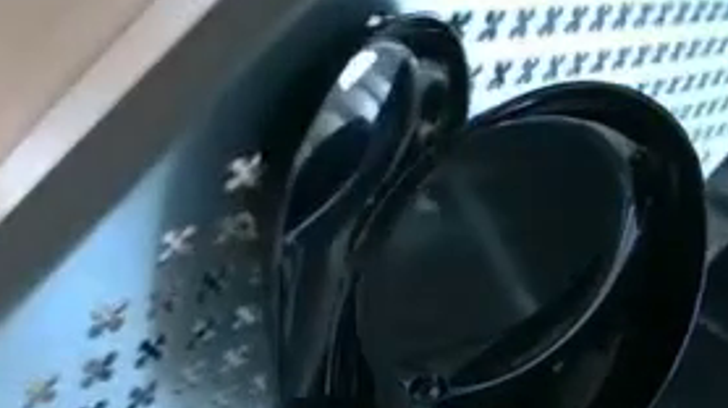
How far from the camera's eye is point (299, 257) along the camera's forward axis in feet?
0.448

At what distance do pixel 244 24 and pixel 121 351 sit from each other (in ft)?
0.191

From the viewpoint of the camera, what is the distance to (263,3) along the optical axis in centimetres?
13.1

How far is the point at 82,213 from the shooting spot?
0.124 metres

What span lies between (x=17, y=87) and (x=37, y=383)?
0.178 metres

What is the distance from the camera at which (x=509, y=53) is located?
0.182 meters

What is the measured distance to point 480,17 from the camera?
0.546ft

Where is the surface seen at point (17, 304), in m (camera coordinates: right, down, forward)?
(-0.051, 0.015, 0.120)

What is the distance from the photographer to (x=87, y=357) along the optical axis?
0.136 meters

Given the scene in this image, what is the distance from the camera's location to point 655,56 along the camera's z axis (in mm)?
241

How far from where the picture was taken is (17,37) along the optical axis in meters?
0.272

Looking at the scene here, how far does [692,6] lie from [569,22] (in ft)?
0.206

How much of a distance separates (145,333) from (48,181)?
3.2cm

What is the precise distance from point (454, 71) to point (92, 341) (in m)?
0.076

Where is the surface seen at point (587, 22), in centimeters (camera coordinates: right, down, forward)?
(4.9, -4.0, 20.2)

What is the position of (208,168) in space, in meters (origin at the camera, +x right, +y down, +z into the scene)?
(-0.025, -0.005, 0.133)

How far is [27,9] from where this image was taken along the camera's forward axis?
270mm
